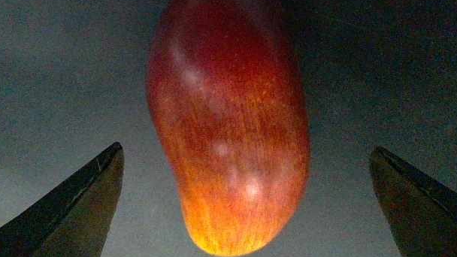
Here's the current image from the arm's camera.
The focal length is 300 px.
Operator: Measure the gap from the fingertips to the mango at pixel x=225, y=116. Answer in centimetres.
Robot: 1.5 cm.
